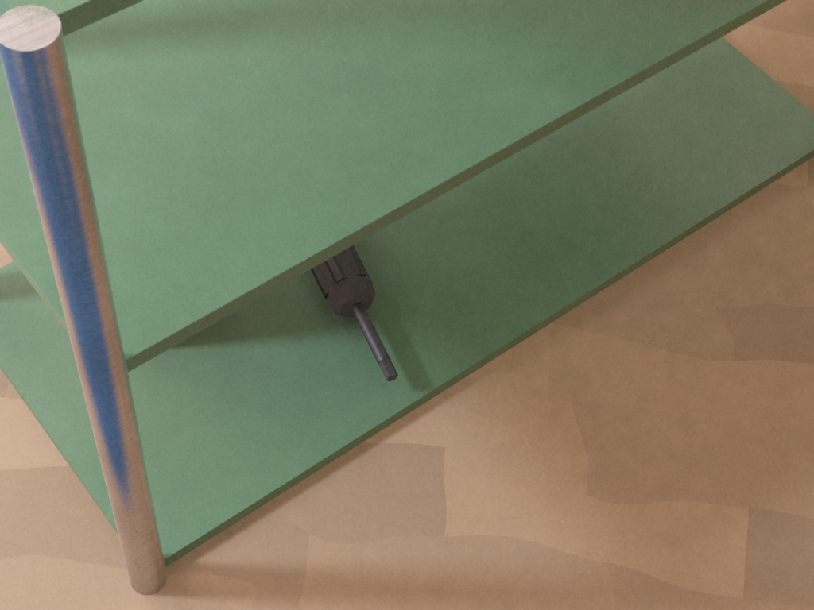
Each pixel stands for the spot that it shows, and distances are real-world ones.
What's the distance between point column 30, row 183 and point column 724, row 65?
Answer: Point column 724, row 65 lies at a distance from point column 30, row 183 of about 0.451 meters.
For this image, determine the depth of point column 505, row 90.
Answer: The distance from the camera to point column 505, row 90 is 0.587 meters.
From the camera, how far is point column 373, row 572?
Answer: Point column 373, row 572 appears at a camera distance of 0.647 meters.
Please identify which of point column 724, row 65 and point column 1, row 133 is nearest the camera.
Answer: In the depth comparison of point column 724, row 65 and point column 1, row 133, the closer one is point column 1, row 133.
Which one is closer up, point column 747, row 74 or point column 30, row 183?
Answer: Of the two, point column 747, row 74 and point column 30, row 183, the one nearest the camera is point column 30, row 183.
